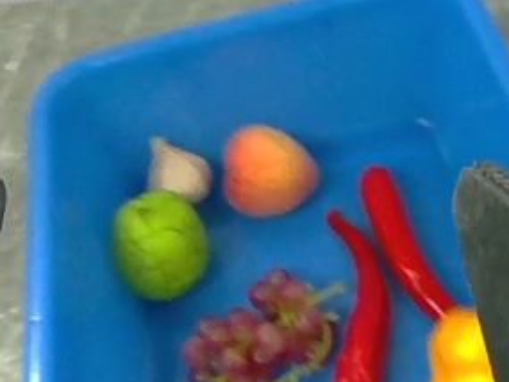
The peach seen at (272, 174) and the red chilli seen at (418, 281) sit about 119 mm from each other.
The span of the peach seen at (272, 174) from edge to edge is 65 mm.
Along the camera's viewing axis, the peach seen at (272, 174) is 533 mm out.
